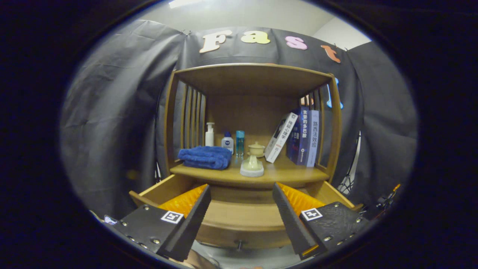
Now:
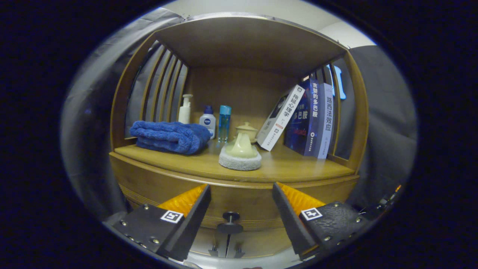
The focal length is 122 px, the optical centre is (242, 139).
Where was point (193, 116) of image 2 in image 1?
[215, 137]
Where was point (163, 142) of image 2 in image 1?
[205, 163]
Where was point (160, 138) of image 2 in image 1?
[203, 161]
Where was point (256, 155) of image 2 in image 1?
[260, 169]
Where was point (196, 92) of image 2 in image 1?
[215, 117]
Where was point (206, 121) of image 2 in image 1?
[226, 142]
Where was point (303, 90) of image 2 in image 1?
[296, 116]
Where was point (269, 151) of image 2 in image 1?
[272, 163]
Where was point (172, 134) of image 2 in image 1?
[211, 158]
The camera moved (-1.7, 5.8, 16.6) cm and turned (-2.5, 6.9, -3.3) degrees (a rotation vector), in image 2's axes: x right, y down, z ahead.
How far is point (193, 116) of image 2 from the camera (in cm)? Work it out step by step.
Same point in image 1: (215, 137)
Lens distortion: too large to triangulate
Depth by eye ~ 49.9 cm
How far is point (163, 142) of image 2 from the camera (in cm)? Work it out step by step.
Same point in image 1: (205, 163)
Lens distortion: too large to triangulate
Depth by eye ~ 21.1 cm
